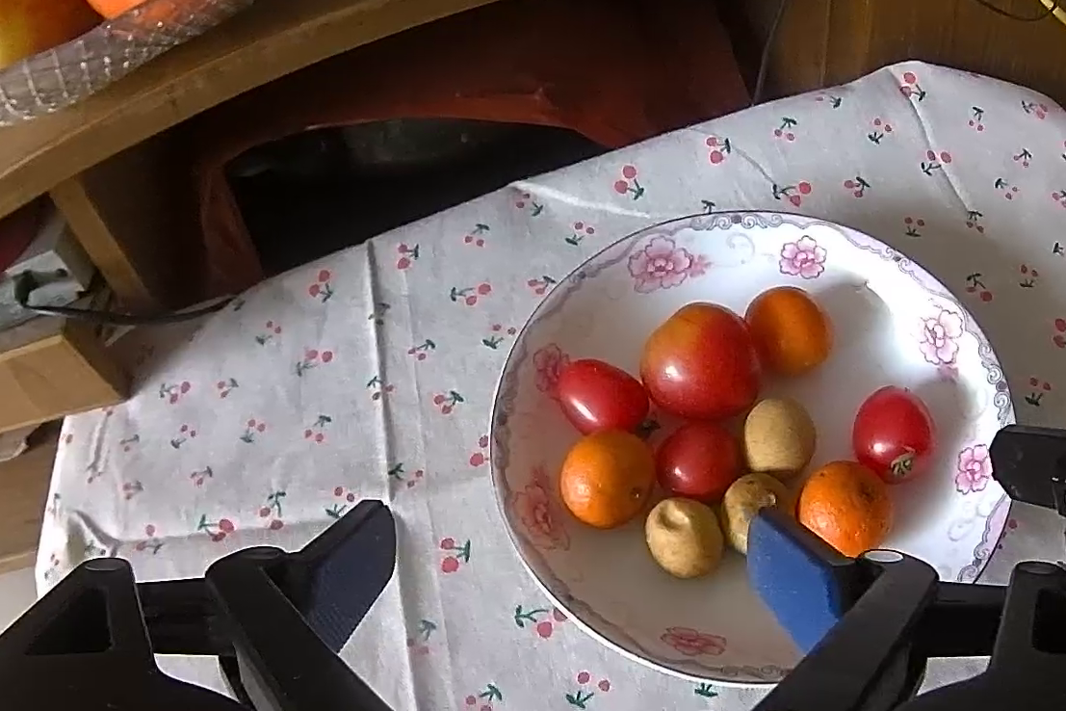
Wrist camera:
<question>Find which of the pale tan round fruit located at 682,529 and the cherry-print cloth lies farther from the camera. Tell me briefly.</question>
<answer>the cherry-print cloth</answer>
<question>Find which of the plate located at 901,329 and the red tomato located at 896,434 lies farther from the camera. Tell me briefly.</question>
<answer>the plate</answer>
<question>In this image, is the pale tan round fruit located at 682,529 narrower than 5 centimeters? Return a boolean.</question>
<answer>True</answer>
